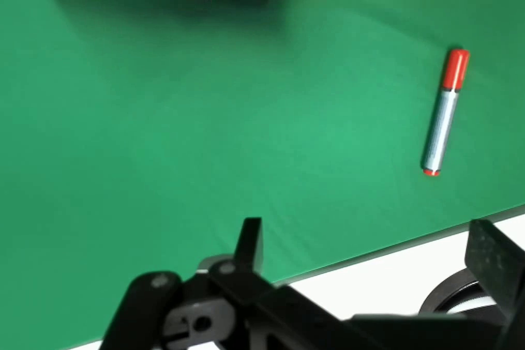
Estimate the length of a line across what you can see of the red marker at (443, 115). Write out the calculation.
Real span ≈ 13.2 cm
Endpoints: (429, 175), (460, 48)
Span in pixels = √((460 − 429)² + (175 − 48)²) = 131 px
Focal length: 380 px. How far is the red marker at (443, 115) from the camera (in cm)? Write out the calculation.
Depth = focal length × real span ÷ span in pixels = 380 × 13.2 ÷ 131 = 38.3 cm
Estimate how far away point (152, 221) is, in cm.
43.6
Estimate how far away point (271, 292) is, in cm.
9.6
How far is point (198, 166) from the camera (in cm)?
41.1
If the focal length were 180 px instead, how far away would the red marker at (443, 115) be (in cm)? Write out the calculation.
Depth = focal length × real span ÷ span in pixels = 180 × 13.2 ÷ 131 = 18.1 cm
